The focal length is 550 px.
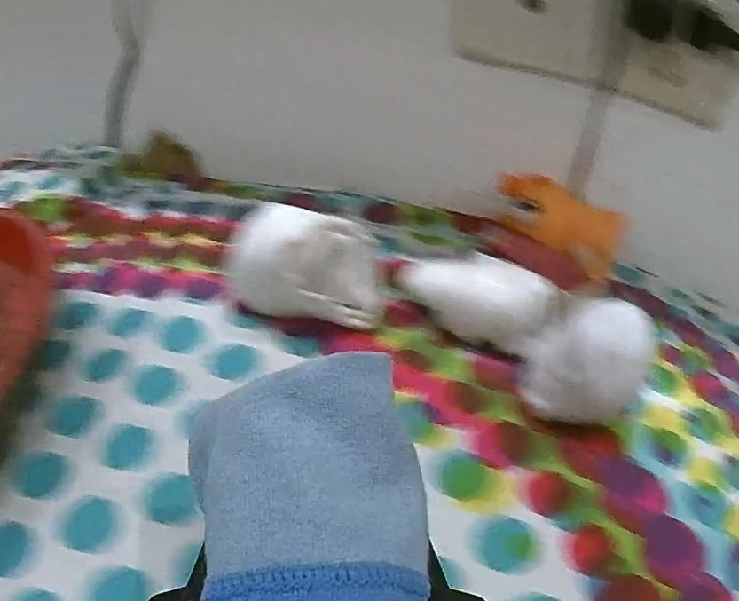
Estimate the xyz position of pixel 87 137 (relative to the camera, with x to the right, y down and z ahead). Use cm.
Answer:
(-24.1, -15.6, 43.3)

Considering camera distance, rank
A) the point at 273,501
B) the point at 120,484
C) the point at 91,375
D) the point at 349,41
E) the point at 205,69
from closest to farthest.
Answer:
the point at 273,501 → the point at 120,484 → the point at 91,375 → the point at 349,41 → the point at 205,69

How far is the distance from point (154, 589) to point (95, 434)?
0.082 m

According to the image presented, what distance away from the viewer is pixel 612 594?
16.6cm

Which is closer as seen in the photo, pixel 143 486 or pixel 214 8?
pixel 143 486

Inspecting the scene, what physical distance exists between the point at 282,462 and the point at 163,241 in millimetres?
283

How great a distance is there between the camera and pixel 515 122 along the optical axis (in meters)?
0.327

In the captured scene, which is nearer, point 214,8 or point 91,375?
point 91,375

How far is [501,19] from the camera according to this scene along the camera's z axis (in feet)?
0.957

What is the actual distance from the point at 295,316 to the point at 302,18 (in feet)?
0.670

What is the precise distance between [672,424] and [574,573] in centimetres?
10.6

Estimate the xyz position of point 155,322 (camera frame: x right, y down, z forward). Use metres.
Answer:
(-0.111, 0.009, 0.274)

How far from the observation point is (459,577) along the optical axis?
0.170m

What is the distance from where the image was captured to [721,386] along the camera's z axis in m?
0.265

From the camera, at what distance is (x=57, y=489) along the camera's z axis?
18.5 cm

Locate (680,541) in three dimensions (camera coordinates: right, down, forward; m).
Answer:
(0.130, 0.089, 0.184)

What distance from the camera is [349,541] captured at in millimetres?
84

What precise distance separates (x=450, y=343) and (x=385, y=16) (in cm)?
20.6

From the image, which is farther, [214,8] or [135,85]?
[135,85]

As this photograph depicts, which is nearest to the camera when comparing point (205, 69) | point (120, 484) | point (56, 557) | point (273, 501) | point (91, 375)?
point (273, 501)

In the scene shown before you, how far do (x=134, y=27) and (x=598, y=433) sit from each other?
1.350ft

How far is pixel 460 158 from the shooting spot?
353 mm

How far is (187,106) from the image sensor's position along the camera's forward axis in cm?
39.2
